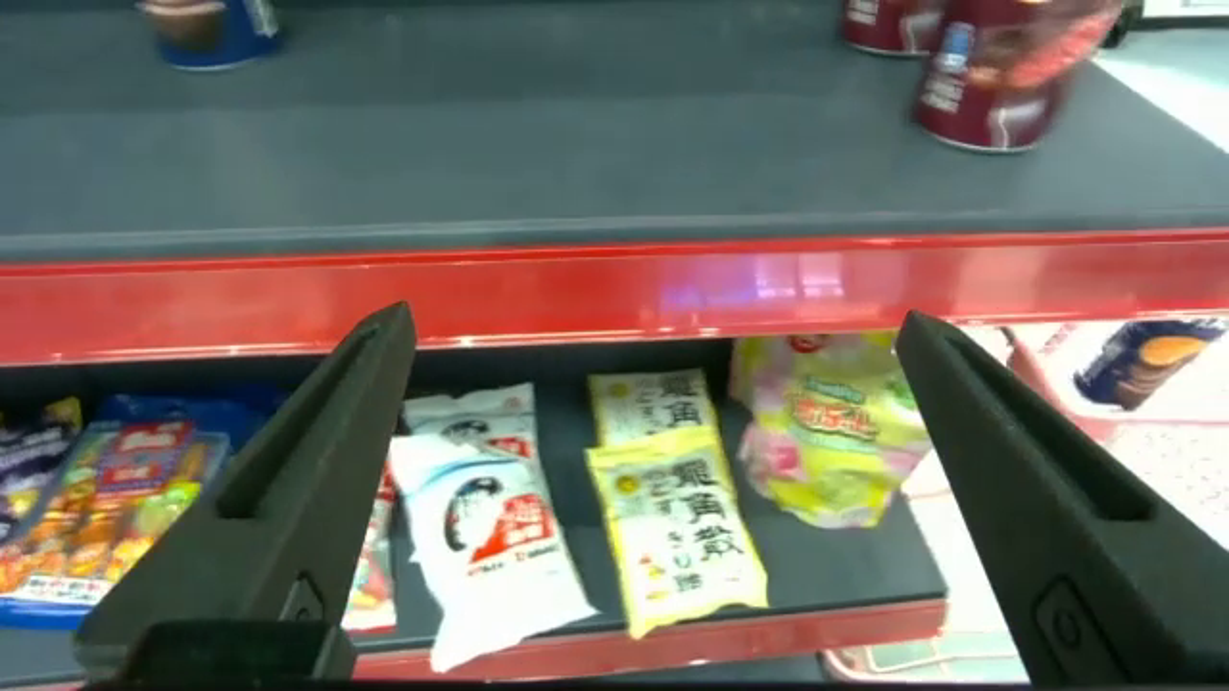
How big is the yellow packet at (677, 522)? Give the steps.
Actual size ≈ 18.2 cm
Edge pixels: (656, 435), (700, 616)
Size in pixels = √((700 - 656)² + (616 - 435)²) = 186 px
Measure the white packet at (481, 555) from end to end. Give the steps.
Actual size ≈ 19.4 cm
Edge pixels: (435, 435), (515, 643)
Size in pixels = √((515 - 435)² + (643 - 435)²) = 223 px
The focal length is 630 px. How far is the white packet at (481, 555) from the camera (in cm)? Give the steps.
Distance = focal length × actual size / size in pixels = 630 × 19.4 / 223 = 54.8 cm
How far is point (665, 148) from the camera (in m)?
0.296
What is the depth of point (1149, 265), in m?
0.260
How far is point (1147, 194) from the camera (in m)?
0.271
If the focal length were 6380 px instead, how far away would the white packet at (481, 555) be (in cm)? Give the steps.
Distance = focal length × actual size / size in pixels = 6380 × 19.4 / 223 = 555.0 cm
